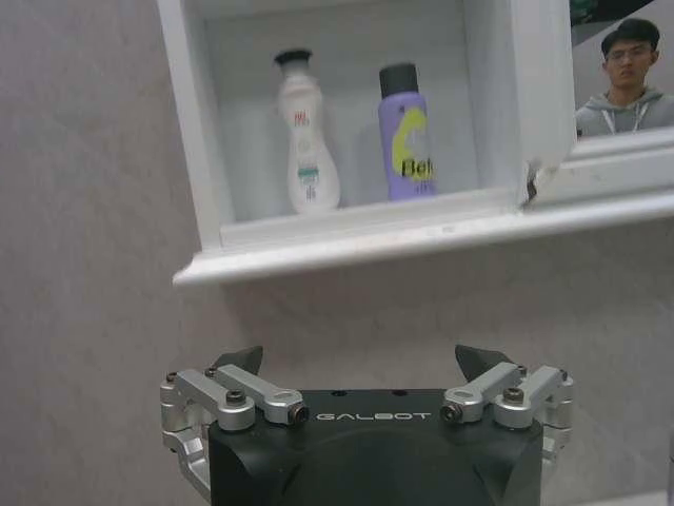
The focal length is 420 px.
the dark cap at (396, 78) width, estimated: 1.3 inches
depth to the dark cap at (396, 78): 14.8 inches
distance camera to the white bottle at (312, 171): 15.2 inches
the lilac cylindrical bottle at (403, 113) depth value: 14.7 inches
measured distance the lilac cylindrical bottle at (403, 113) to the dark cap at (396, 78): 1.3 inches
